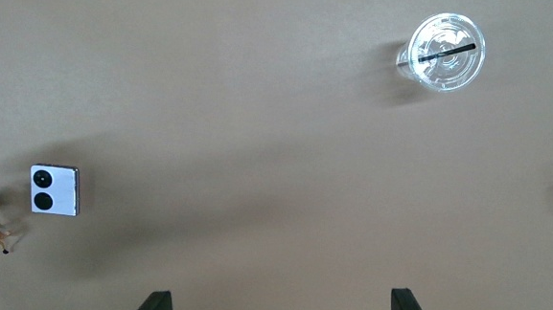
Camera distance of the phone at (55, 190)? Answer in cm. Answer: 61.9 centimetres
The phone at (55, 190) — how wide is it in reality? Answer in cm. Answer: 8.0 centimetres
